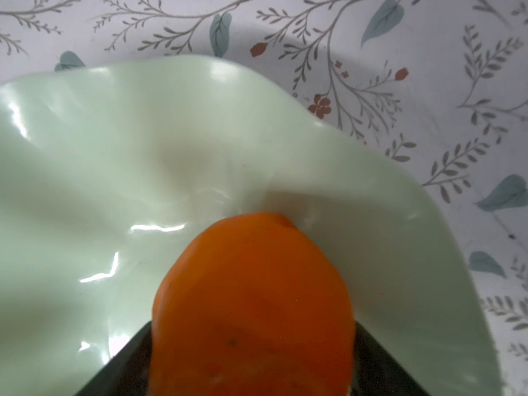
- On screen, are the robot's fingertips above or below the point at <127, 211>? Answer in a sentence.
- In the picture, the robot's fingertips are below the point at <127, 211>.
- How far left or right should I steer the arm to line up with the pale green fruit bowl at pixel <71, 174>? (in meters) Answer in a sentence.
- The TCP must translate sideways to align with the pale green fruit bowl at pixel <71, 174>, by 0.074 m left.
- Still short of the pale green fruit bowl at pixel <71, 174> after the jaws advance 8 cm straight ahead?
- No
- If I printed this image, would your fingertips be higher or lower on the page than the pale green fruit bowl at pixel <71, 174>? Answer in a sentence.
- The fingertips are lower in the image.
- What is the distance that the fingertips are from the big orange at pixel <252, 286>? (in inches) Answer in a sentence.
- Measured from the fingertips, the big orange at pixel <252, 286> is 1.3 in away.
